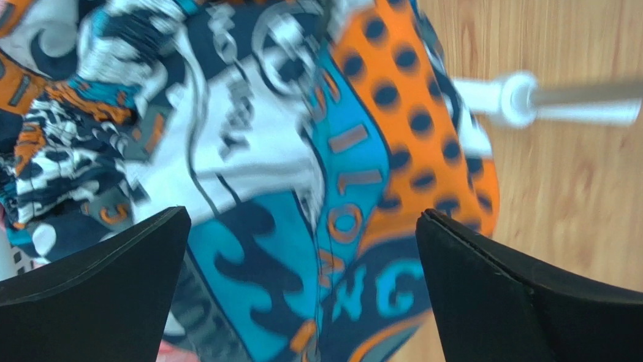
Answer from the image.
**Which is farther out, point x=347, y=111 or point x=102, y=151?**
point x=102, y=151

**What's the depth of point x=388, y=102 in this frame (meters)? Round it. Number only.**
0.17

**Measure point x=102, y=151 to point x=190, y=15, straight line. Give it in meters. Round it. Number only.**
0.09

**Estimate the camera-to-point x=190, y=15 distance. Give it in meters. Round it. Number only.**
0.18

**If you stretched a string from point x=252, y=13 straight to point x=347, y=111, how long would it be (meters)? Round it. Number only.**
0.06

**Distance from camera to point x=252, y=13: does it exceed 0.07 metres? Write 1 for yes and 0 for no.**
1

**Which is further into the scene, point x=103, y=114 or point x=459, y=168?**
point x=103, y=114

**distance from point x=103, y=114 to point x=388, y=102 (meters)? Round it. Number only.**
0.16

